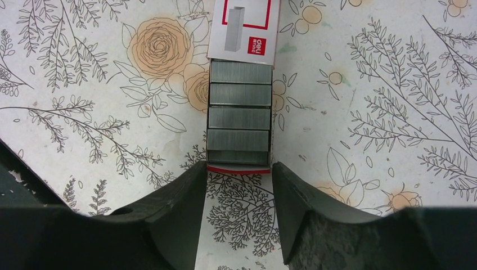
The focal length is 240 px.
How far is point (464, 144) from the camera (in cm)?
15.3
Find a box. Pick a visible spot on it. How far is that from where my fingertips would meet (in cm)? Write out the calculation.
Where the fingertips would meet: at (239, 167), depth ≈ 14.9 cm
Box: at (242, 42), depth ≈ 14.1 cm
Forward = object depth − fingertip depth = 14.1 − 14.9 = -0.8 cm
Right of the fingertips ≈ 0.2 cm
Down from the fingertips ≈ -7.4 cm
Total distance = √(forward² + right² + down²) = √((-0.8)² + 0.2² + (-7.4)²) = 7.4 cm
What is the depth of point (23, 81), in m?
0.154
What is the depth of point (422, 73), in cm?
15.3
